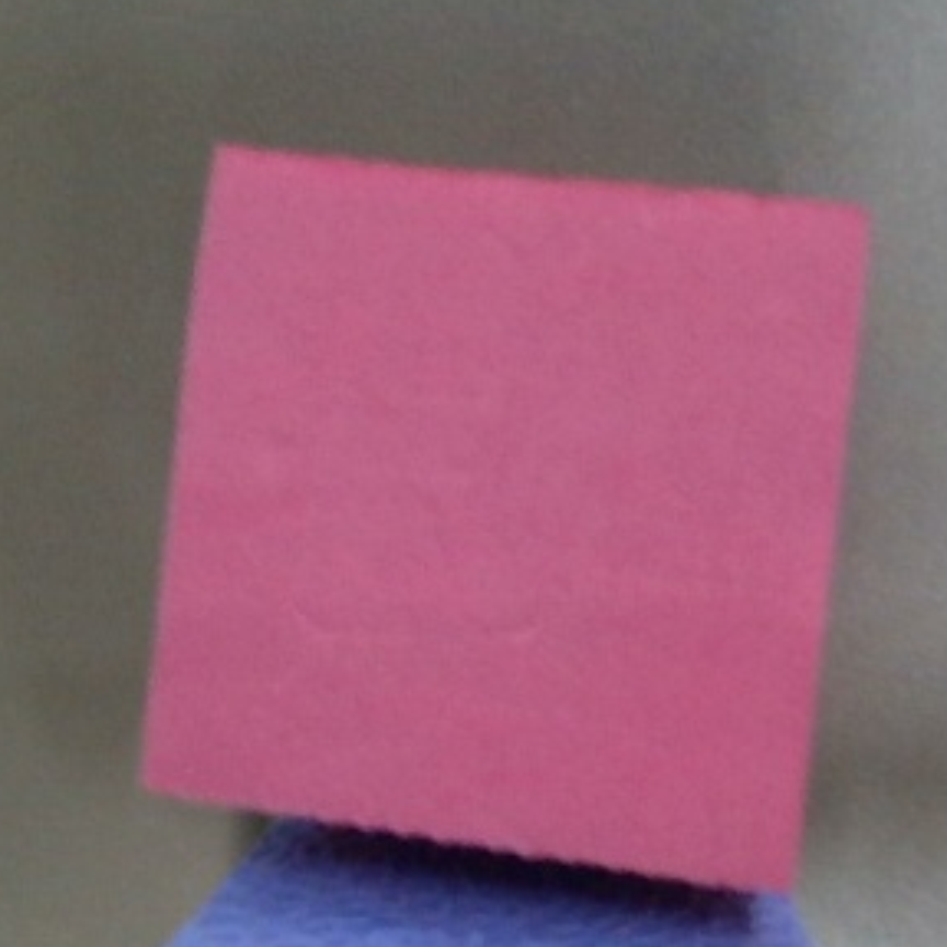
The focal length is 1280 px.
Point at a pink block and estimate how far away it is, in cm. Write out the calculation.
Position in the image: (511, 465)
Opposite edges: (464, 839), (540, 182)
Apparent span = sqrt((540 - 464)^2 + (839 - 182)^2) = 661 px
Actual span: about 5.6 cm
Distance from the camera = focal length * actual span / apparent span = 1280 * 5.6 / 661 = 10.8 cm
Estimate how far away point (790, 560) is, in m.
0.105
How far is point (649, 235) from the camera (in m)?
0.107
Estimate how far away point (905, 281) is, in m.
0.163
